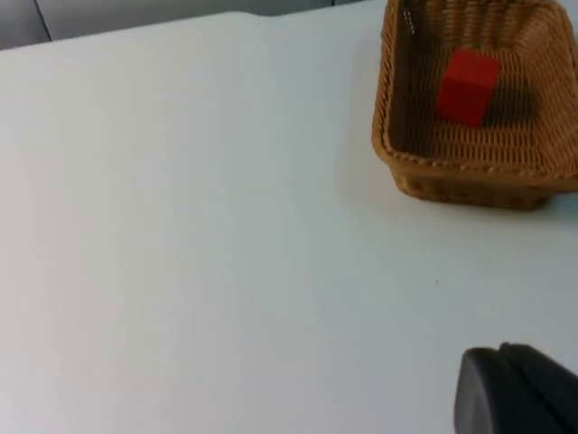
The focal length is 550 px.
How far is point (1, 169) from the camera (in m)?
0.57
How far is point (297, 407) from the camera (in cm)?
40.5
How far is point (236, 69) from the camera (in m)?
0.67
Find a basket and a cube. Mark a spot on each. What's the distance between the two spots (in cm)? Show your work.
Basket: pixel (520, 154), depth ≈ 55.7 cm
Cube: pixel (470, 77), depth ≈ 55.3 cm
Difference across the image ≈ 9.1 cm
Depth difference = 55.7 - 55.3 = 0.4 cm
Straight-line distance = √(difference across the image² + depth difference²) = √(9.1² + 0.4²) = 9.1 cm
